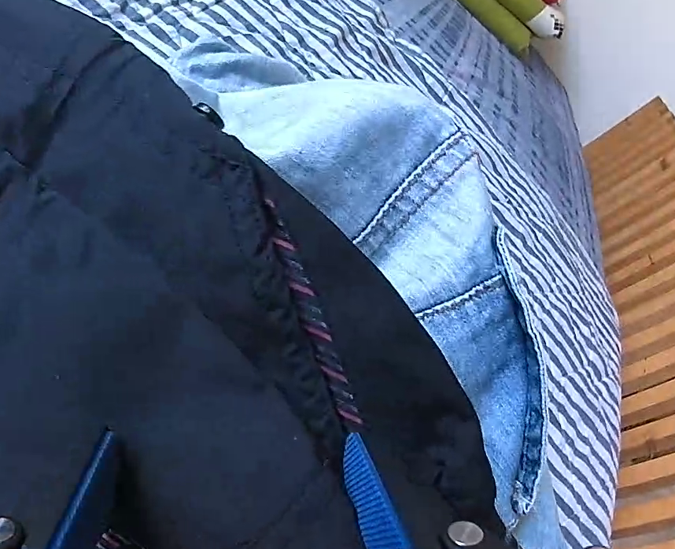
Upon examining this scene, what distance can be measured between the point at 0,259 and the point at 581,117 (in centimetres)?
168.4

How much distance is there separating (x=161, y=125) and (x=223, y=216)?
0.039m

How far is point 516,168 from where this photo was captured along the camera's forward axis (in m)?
0.581

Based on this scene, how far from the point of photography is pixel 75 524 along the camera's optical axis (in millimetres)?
67

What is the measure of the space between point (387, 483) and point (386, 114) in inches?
3.93

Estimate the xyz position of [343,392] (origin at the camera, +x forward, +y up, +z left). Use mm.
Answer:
(123, -30, -2)

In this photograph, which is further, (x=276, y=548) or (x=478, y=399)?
(x=478, y=399)

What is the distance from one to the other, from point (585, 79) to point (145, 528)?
1711 millimetres

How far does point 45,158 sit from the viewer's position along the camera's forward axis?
133 mm

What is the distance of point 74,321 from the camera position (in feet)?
0.375

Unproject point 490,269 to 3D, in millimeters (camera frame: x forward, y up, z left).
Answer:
(137, 2, -45)

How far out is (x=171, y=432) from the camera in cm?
11.2

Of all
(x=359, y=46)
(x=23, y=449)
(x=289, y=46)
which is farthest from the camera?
(x=359, y=46)

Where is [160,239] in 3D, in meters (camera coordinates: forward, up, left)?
(0.129, 0.010, 0.049)

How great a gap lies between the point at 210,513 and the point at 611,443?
506mm

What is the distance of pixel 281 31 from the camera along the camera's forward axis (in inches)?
15.16

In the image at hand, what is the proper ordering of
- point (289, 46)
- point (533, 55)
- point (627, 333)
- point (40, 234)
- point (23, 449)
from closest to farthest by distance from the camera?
point (23, 449) → point (40, 234) → point (289, 46) → point (627, 333) → point (533, 55)

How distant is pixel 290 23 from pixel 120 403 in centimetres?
39.2

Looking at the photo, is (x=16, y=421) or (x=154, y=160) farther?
(x=154, y=160)

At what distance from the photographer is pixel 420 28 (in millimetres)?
685

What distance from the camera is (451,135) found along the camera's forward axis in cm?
14.2

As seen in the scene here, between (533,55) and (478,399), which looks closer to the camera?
(478,399)

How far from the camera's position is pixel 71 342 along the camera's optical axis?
11.2 centimetres
